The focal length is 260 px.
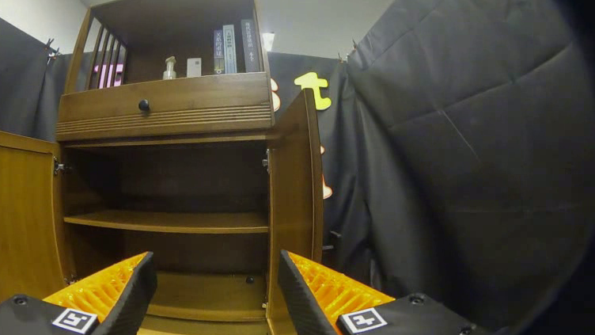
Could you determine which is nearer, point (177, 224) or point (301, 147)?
point (301, 147)

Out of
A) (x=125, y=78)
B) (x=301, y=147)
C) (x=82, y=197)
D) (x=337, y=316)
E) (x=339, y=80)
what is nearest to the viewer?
(x=337, y=316)

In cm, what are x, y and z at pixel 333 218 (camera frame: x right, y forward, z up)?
(21.0, 138.3, -31.8)

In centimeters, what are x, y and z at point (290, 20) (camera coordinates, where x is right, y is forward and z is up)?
(3.6, 185.8, 139.6)

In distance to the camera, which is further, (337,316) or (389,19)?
(389,19)

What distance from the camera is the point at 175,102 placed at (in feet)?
1.653

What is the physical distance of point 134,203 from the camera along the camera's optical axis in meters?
0.799

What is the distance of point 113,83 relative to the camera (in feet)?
2.411

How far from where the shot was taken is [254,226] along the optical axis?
1.793ft

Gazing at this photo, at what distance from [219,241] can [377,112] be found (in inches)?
38.46

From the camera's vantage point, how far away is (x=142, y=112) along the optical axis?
0.484 m

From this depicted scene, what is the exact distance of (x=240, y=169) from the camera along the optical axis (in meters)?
0.914

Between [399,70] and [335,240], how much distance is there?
3.321 ft

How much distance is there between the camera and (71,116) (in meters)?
0.437

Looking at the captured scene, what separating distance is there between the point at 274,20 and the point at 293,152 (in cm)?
204.6

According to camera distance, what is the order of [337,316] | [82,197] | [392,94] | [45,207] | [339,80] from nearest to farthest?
[337,316] → [45,207] → [82,197] → [392,94] → [339,80]

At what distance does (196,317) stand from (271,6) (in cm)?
225.4

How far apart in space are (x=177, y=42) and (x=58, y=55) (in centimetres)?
85.6

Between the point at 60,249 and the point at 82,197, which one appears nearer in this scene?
the point at 60,249

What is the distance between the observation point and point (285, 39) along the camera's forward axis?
5.251 ft

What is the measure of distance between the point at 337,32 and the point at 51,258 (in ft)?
7.540

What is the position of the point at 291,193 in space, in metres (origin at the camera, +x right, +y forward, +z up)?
(-0.007, 0.361, -0.042)

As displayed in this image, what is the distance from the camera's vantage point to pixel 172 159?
852mm
